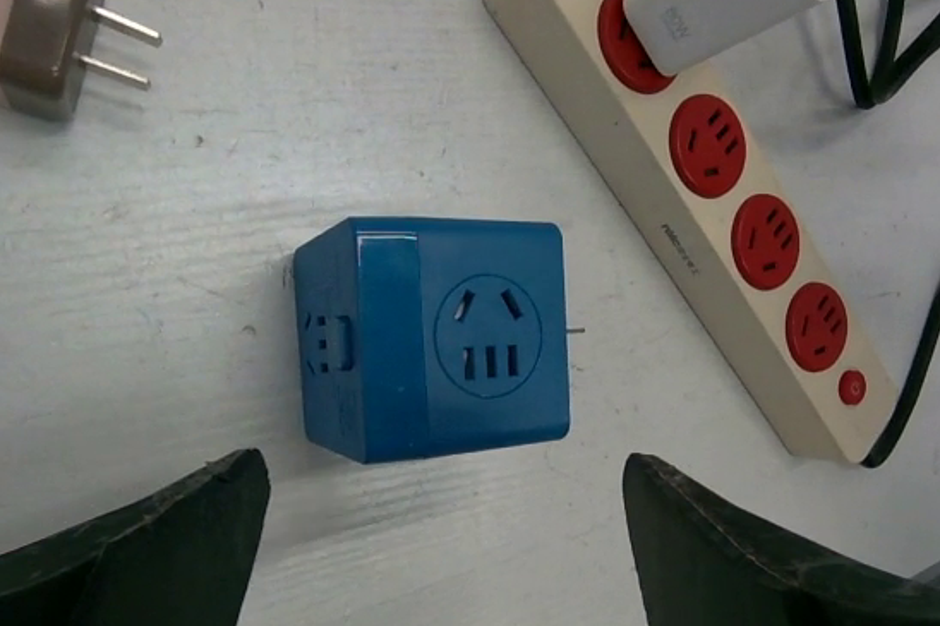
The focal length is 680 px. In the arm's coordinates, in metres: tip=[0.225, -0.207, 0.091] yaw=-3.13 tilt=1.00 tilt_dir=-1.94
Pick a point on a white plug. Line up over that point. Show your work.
White plug: pixel (688, 18)
Spot straight below the gripper: (414, 462)
Error right in the image: about 0.089 m
Error up in the image: about 0.131 m
Image right, in the arm's axes = (cos(yaw), sin(yaw)) = (cos(-3.13), sin(-3.13)) = (-1.000, -0.012)
Image up, in the arm's axes = (-sin(yaw), cos(yaw)) = (0.012, -1.000)
Move = error right * image right + error up * image up = 0.089 * (-1.000, -0.012) + 0.131 * (0.012, -1.000) = (-0.087, -0.132) m
Goal = tip + move = (0.225, -0.207) + (-0.087, -0.132) = (0.138, -0.339) m
Distance to move = sqrt((-0.087)^2 + (-0.132)^2) = 0.158 m
Already lined up (within 0.02 m)? 0.158 >= 0.02, so no
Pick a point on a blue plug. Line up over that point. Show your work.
Blue plug: pixel (433, 325)
Spot straight below the gripper: (414, 462)
Error right in the image: about 0.004 m
Error up in the image: about 0.033 m
Image right, in the arm's axes = (cos(yaw), sin(yaw)) = (cos(-3.13), sin(-3.13)) = (-1.000, -0.012)
Image up, in the arm's axes = (-sin(yaw), cos(yaw)) = (0.012, -1.000)
Move = error right * image right + error up * image up = 0.004 * (-1.000, -0.012) + 0.033 * (0.012, -1.000) = (-0.004, -0.033) m
Goal = tip + move = (0.225, -0.207) + (-0.004, -0.033) = (0.221, -0.240) m
Distance to move = sqrt((-0.004)^2 + (-0.033)^2) = 0.033 m
Already lined up (within 0.02 m)? 0.033 >= 0.02, so no
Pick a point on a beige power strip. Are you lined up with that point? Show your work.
Beige power strip: pixel (669, 144)
Spot straight below the gripper: (414, 462)
Error right in the image: about 0.108 m
Error up in the image: about 0.105 m
Image right, in the arm's axes = (cos(yaw), sin(yaw)) = (cos(-3.13), sin(-3.13)) = (-1.000, -0.012)
Image up, in the arm's axes = (-sin(yaw), cos(yaw)) = (0.012, -1.000)
Move = error right * image right + error up * image up = 0.108 * (-1.000, -0.012) + 0.105 * (0.012, -1.000) = (-0.107, -0.106) m
Goal = tip + move = (0.225, -0.207) + (-0.107, -0.106) = (0.118, -0.313) m
Distance to move = sqrt((-0.107)^2 + (-0.106)^2) = 0.151 m
Lined up (within 0.02 m)? 0.151 >= 0.02, so no
